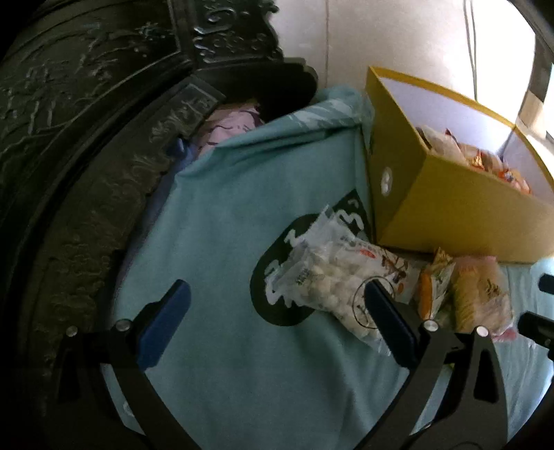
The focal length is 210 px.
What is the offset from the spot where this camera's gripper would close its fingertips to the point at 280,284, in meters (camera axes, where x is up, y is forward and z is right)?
(-0.014, 0.028, 0.003)

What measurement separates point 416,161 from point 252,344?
0.588 feet

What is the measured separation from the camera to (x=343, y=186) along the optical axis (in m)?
0.23

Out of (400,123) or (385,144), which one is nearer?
(400,123)

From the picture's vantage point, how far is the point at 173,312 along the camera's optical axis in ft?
0.29

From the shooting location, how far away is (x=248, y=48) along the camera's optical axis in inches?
9.08

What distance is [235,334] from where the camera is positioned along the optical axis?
15.7 cm

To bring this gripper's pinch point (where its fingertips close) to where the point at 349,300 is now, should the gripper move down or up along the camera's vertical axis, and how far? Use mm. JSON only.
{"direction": "down", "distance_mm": 23}

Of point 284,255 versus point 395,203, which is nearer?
point 395,203

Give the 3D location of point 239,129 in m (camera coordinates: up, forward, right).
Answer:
(0.147, 0.319, -0.059)

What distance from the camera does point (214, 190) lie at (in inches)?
9.64

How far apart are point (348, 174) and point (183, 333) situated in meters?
0.24

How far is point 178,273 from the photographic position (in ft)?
0.61

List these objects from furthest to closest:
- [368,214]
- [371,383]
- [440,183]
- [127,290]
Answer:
1. [368,214]
2. [127,290]
3. [371,383]
4. [440,183]

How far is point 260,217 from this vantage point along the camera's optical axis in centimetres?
22.0

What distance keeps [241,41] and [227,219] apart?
0.25 m

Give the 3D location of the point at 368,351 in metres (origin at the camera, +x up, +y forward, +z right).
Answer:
(-0.108, 0.139, 0.076)

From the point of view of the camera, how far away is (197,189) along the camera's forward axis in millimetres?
236

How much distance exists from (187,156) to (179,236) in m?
0.10

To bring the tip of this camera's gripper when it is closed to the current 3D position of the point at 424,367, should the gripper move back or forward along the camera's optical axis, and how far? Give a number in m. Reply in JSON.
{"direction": "back", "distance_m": 0.087}

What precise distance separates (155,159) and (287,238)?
0.531ft

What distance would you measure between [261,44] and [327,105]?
0.13 m

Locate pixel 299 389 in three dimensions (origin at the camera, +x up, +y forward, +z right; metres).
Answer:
(-0.133, 0.127, 0.018)

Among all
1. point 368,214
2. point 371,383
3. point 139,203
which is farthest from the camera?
point 368,214

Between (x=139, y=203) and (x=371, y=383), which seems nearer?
(x=371, y=383)

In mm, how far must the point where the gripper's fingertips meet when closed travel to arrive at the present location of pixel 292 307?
52

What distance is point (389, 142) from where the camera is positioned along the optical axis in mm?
159
